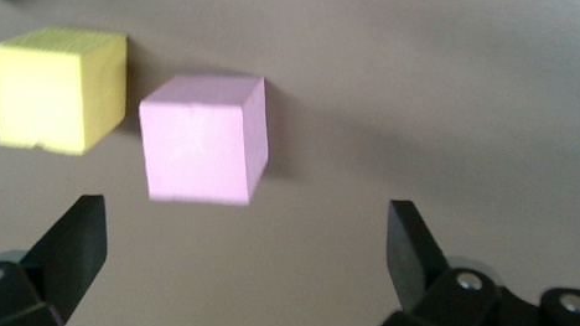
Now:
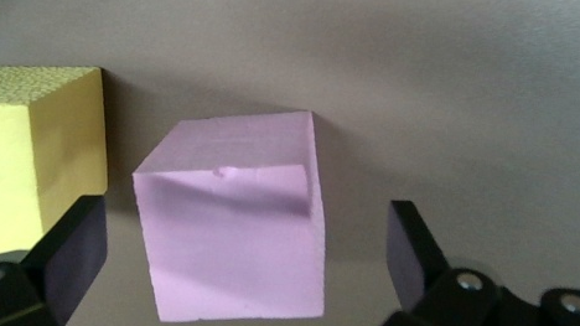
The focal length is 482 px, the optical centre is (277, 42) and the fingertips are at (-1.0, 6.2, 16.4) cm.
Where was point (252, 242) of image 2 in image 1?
[208, 153]
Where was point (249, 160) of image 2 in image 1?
[211, 102]
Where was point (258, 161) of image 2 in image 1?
[215, 103]
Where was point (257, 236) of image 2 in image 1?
[210, 149]
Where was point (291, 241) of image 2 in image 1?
[231, 154]
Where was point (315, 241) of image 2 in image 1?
[245, 155]
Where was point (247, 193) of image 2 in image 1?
[207, 122]
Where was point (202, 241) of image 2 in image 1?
[178, 149]
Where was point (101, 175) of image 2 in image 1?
[121, 106]
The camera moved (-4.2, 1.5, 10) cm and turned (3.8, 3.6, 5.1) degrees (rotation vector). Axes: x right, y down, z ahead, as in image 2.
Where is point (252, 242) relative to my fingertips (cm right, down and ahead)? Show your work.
In image 1: (208, 153)
Lens distortion: small
Without the rotation = (208, 153) rotated by (-3.8, -3.6, -5.1) degrees = (187, 196)
Disparity in x = 187 - 252 = -65 px
Pixels from centre = 187 - 277 = -90 px
Depth = (focal length * move right - pixels from centre * move ahead) / disparity = (482 * (-4.2) - (-90) * 10) / (-65) = (-2024.4 - (-900)) / (-65) = -1124.4 / (-65) = 17.3 cm
Right of the camera = (x - centre x) * depth / focal length = (252 - 277) * 17.3 / 482 = -0.9 cm
Down from the camera = (y - centre y) * depth / focal length = (242 - 42) * 17.3 / 482 = 7.2 cm
Offset = (right, down, depth) - fingertips = (-0.9, 7.2, 17.3) - (-1.0, 6.2, 16.4) = (0.1, 1.0, 0.9) cm
Between the fingers? maybe
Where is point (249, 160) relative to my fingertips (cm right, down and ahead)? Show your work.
In image 1: (211, 102)
Lens distortion: small
Without the rotation = (211, 102) rotated by (-3.8, -3.6, -5.1) degrees = (186, 143)
Disparity in x = 186 - 249 = -63 px
Pixels from centre = 186 - 277 = -91 px
Depth = (focal length * move right - pixels from centre * move ahead) / disparity = (482 * (-4.2) - (-91) * 10) / (-63) = (-2024.4 - (-910)) / (-63) = -1114.4 / (-63) = 17.7 cm
Right of the camera = (x - centre x) * depth / focal length = (249 - 277) * 17.7 / 482 = -1.0 cm
Down from the camera = (y - centre y) * depth / focal length = (160 - 42) * 17.7 / 482 = 4.3 cm
Offset = (right, down, depth) - fingertips = (-1.0, 4.3, 17.7) - (-1.0, 6.2, 16.4) = (0.0, -1.9, 1.3) cm
Between the fingers? maybe
